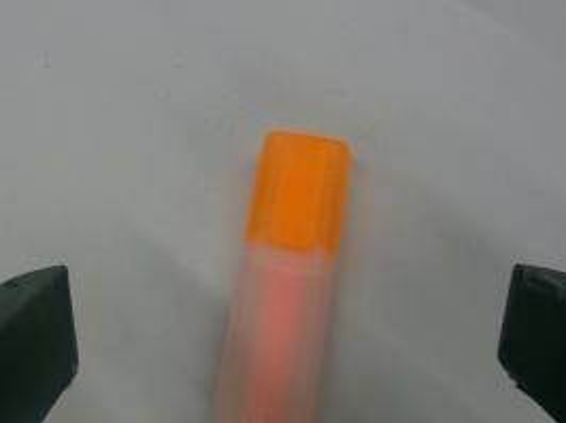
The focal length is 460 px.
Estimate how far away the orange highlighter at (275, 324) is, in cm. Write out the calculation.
Physical size ≈ 2.7 cm
Opposite edges: (231, 318), (326, 332)
Size in pixels = √((326 - 231)² + (332 - 318)²) = 96 px
Depth = focal length × physical size / size in pixels = 460 × 2.7 / 96 = 12.9 cm
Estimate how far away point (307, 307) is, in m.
0.13
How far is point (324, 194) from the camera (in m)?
0.14
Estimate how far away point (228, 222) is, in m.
0.14
